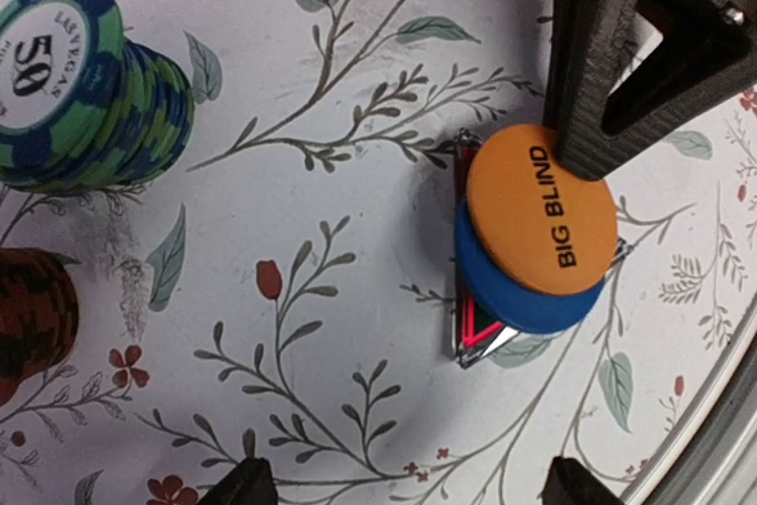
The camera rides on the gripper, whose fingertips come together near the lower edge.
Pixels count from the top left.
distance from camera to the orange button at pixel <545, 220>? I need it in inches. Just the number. 4.4
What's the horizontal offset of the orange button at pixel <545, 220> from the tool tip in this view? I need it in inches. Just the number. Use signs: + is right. 1.4
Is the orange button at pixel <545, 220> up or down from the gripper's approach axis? up
